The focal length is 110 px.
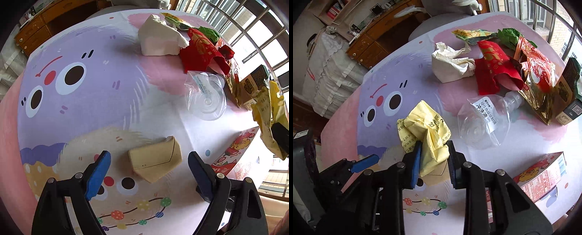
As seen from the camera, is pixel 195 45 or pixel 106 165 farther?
pixel 195 45

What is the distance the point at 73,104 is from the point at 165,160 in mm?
152

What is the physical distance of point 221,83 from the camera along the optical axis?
0.156 metres

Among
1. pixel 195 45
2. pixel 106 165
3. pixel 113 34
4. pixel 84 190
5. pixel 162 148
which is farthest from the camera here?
pixel 113 34

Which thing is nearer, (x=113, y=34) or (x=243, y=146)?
(x=243, y=146)

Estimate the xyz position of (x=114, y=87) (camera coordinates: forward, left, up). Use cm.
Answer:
(15.2, 5.1, 5.1)

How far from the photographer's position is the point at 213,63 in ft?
0.477

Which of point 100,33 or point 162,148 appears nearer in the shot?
point 162,148

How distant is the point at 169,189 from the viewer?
13.8 centimetres

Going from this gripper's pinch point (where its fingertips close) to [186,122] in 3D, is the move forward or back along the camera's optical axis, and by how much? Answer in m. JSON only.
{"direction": "forward", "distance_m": 0.028}

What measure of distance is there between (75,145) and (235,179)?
22.4cm

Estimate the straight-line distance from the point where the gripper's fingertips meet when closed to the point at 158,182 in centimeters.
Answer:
4.9

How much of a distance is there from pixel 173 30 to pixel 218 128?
170 mm

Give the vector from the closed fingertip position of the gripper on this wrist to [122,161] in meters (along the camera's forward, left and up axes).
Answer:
(0.006, 0.034, -0.016)

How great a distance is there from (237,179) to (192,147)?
0.279 ft

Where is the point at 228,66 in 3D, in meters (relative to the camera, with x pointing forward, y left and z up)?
(0.135, -0.135, 0.096)

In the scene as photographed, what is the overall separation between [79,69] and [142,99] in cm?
12.6

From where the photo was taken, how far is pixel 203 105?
0.119 m

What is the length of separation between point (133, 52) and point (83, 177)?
19.6 cm

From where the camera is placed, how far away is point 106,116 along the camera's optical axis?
0.472ft

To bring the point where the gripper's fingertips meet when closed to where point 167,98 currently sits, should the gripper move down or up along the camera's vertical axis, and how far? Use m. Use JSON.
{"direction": "up", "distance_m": 0.070}

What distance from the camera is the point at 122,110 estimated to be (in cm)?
14.8

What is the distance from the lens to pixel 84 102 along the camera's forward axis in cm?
14.2

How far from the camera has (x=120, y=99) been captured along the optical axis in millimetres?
150

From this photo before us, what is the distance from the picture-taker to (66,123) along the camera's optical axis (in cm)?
13.3

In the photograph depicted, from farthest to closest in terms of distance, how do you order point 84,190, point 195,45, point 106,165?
point 195,45
point 106,165
point 84,190

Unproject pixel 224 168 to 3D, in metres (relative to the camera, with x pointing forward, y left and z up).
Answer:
(0.118, -0.103, -0.063)
